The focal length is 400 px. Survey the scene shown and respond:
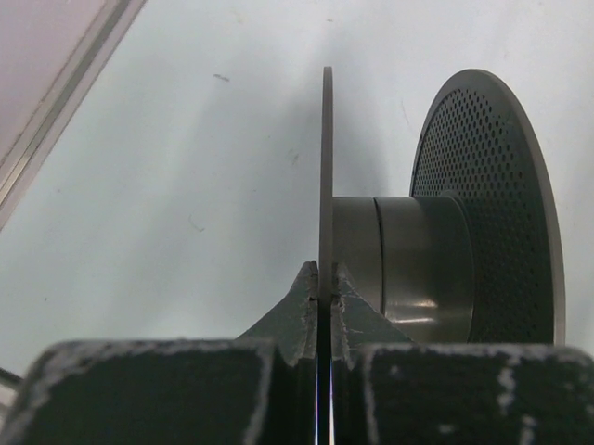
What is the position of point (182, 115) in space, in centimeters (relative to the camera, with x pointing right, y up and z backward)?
(-9.2, 8.7, -33.4)

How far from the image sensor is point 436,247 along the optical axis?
0.538 ft

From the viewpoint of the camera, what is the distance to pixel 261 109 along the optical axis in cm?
33.5

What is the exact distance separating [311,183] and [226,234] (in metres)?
0.08

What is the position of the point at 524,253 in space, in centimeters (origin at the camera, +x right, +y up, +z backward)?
(7.4, -1.0, -12.4)

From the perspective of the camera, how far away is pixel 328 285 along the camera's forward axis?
0.380ft

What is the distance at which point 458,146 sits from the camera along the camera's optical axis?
0.17 metres

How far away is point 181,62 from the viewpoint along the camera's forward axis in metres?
0.34

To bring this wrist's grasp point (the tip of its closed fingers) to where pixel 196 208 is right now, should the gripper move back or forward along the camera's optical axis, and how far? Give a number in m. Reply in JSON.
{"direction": "forward", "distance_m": 0.176}

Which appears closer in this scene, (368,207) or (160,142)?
(368,207)

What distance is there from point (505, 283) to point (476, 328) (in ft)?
0.09

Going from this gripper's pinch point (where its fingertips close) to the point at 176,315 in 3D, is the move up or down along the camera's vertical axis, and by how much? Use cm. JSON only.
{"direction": "down", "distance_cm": 5.2}

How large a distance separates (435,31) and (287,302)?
33.6 cm

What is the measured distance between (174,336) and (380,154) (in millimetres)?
219

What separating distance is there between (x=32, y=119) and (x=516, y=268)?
0.36 m

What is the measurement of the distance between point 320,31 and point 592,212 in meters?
0.29

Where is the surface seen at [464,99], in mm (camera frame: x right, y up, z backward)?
(74, 54, -169)

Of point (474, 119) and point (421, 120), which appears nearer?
point (474, 119)

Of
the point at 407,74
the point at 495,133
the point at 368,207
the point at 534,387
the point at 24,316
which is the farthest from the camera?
the point at 407,74

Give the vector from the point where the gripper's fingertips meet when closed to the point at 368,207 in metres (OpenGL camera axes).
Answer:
(0.021, 0.026, -0.030)

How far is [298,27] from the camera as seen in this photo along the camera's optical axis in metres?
0.34

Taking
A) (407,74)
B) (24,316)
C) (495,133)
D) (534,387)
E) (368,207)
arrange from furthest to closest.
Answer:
1. (407,74)
2. (24,316)
3. (368,207)
4. (495,133)
5. (534,387)

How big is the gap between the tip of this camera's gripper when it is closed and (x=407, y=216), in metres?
0.05

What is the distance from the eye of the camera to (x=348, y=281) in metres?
0.12

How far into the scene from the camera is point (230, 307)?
0.32 m

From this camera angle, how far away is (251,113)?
1.099 feet
